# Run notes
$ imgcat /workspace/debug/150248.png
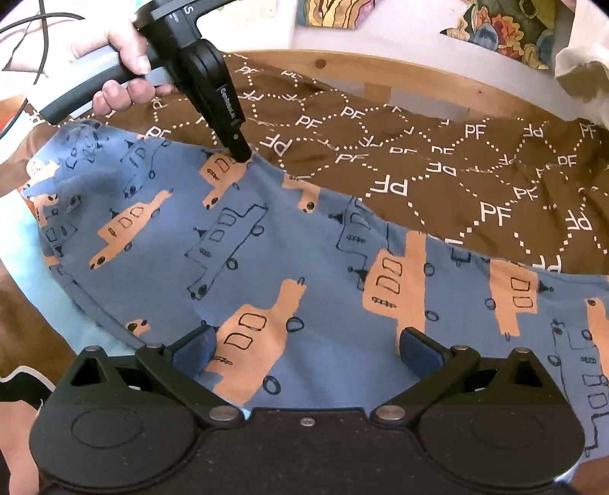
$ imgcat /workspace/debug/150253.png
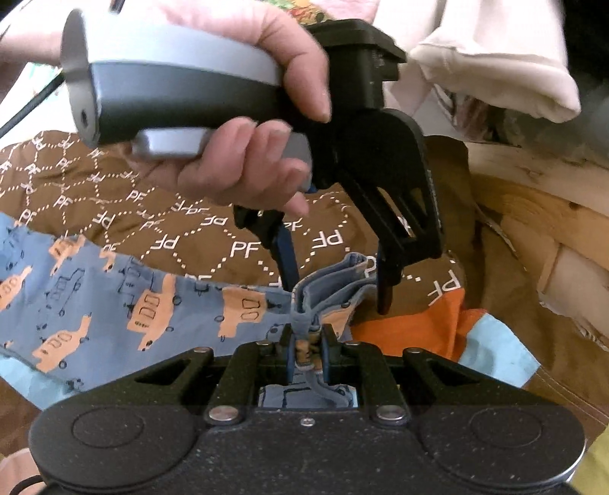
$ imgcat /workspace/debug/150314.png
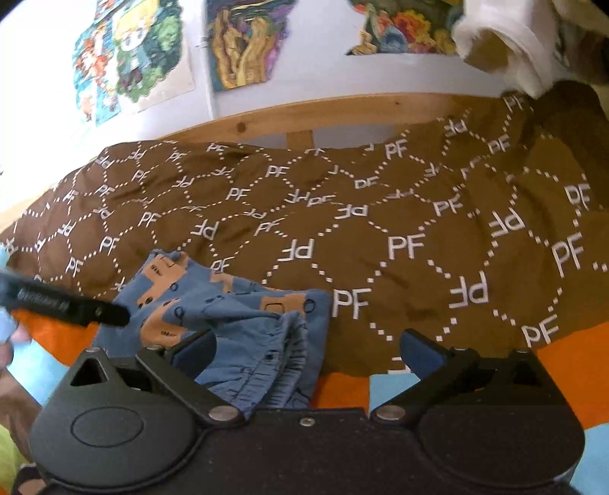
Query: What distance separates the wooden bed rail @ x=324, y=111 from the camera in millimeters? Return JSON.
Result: {"answer_mm": 441}
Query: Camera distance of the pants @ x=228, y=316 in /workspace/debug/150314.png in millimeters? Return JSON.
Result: {"answer_mm": 195}
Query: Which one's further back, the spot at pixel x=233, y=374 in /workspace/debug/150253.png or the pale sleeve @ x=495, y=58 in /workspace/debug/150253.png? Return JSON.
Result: {"answer": "pale sleeve @ x=495, y=58 in /workspace/debug/150253.png"}
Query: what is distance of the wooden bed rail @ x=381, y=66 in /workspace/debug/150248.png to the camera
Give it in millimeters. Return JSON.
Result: {"answer_mm": 395}
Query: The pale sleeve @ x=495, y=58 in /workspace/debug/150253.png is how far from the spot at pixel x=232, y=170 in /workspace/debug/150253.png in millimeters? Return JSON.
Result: {"answer_mm": 225}
